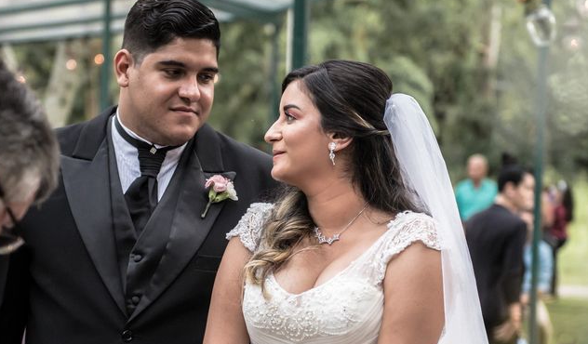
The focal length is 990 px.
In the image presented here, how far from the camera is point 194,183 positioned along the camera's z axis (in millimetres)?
3167

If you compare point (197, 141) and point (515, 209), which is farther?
point (515, 209)

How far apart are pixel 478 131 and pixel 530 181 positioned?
13.3 metres

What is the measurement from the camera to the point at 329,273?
291 cm

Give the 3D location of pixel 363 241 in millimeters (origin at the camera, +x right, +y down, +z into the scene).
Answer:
(204, 204, 2922)

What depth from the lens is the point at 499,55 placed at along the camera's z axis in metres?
23.9

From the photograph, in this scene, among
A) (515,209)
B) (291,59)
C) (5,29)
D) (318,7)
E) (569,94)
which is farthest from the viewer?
(318,7)

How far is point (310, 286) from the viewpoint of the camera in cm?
293

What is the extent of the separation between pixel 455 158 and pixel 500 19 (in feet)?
14.6

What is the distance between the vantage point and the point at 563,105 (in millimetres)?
1122

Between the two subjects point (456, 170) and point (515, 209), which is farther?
point (456, 170)

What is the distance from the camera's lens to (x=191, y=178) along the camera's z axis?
10.5ft

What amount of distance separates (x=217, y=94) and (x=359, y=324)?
55.0 ft

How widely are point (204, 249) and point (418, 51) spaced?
19.7 meters

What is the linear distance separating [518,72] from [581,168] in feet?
69.9

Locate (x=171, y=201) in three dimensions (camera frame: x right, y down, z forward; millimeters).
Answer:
(-380, 91, 3096)

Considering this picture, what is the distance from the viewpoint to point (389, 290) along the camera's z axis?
2.74 meters

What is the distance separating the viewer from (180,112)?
3.13 m

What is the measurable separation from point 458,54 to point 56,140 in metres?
22.2

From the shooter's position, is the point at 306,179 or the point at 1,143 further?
the point at 306,179

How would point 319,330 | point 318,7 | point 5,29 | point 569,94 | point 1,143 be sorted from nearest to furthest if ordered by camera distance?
point 569,94 → point 1,143 → point 319,330 → point 5,29 → point 318,7

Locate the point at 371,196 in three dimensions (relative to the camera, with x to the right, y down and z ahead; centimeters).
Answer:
(24, 8, 303)

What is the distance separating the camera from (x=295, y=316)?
2842 mm
